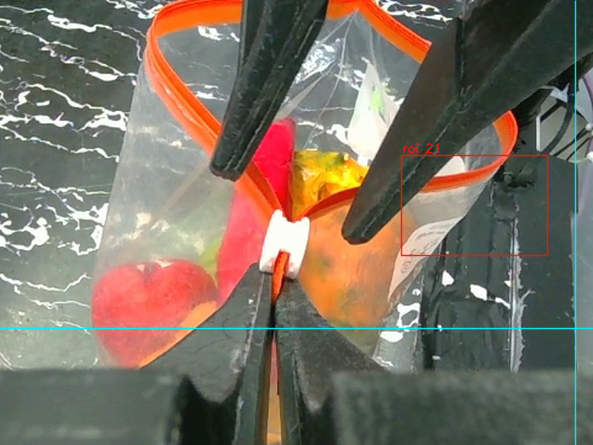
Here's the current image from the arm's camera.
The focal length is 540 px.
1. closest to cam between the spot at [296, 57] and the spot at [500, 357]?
The spot at [296, 57]
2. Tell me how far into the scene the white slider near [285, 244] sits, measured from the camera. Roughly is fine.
13 cm
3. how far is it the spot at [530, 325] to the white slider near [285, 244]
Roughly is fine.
39 cm
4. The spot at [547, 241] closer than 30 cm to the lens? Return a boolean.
False
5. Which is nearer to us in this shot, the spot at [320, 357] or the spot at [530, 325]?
The spot at [320, 357]
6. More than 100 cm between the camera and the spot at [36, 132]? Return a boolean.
False
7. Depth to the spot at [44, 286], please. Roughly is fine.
40 cm
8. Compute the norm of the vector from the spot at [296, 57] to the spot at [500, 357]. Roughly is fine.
39 cm
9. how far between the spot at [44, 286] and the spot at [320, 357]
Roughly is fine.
37 cm
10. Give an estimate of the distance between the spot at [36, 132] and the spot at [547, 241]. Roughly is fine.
48 cm
